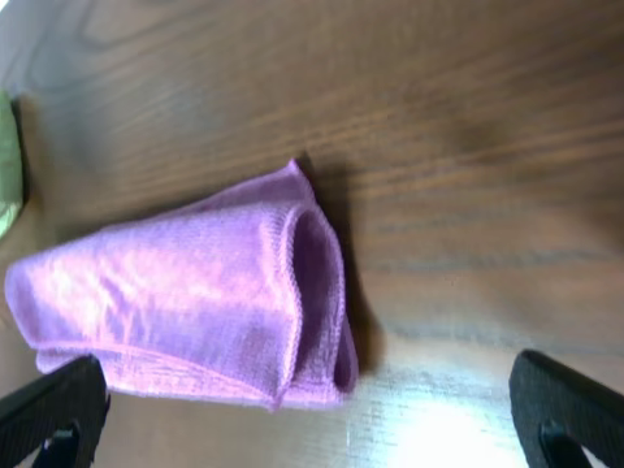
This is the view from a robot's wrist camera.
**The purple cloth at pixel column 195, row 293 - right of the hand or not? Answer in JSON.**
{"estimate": false}

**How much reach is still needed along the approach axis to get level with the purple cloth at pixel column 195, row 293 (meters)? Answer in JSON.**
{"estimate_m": 0.110}

